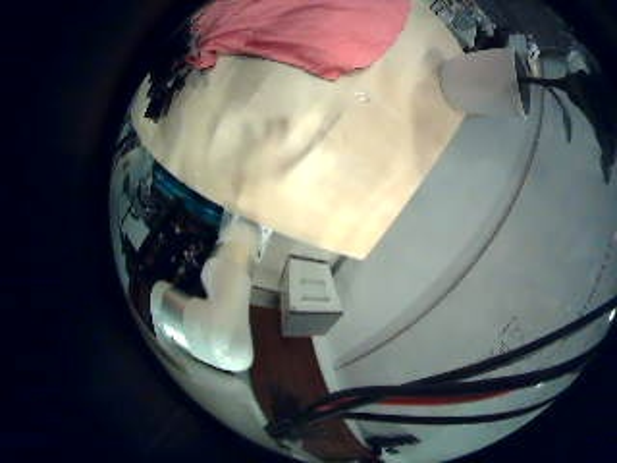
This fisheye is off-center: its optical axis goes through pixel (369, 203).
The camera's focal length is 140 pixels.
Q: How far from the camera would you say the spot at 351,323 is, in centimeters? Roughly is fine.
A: Approximately 89 centimeters
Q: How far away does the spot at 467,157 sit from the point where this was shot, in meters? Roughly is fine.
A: Approximately 0.75 meters
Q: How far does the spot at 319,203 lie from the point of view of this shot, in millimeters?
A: Approximately 316 millimeters
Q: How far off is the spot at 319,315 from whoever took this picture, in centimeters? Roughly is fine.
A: Approximately 80 centimeters
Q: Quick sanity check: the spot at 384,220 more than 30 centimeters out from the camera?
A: Yes
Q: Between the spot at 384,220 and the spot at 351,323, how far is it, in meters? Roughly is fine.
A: Approximately 0.99 meters
